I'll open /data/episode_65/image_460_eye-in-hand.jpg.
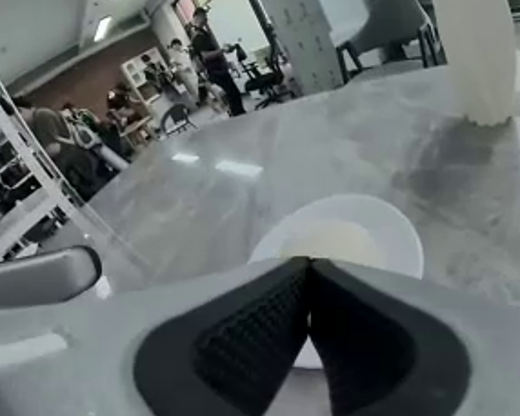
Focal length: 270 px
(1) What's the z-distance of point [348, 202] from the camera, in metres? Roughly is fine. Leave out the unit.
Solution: 0.25
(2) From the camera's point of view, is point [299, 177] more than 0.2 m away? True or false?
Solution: true
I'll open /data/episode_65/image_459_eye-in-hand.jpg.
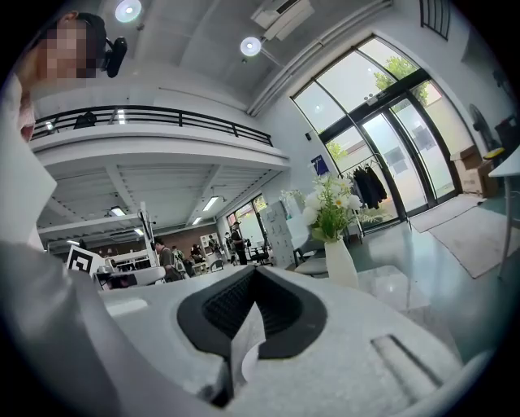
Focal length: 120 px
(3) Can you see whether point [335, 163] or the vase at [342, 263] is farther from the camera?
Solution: point [335, 163]
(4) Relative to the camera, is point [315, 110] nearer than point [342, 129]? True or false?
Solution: false
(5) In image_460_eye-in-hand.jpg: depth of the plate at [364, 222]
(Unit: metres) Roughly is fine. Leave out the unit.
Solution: 0.24
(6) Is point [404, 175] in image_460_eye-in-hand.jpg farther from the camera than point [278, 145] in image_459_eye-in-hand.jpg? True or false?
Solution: false
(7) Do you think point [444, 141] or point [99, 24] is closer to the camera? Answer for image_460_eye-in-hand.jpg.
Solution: point [444, 141]
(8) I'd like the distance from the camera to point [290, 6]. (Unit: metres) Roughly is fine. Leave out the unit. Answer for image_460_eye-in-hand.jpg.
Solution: 2.58
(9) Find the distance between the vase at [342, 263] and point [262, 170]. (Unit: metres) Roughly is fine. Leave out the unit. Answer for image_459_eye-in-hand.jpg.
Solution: 3.59
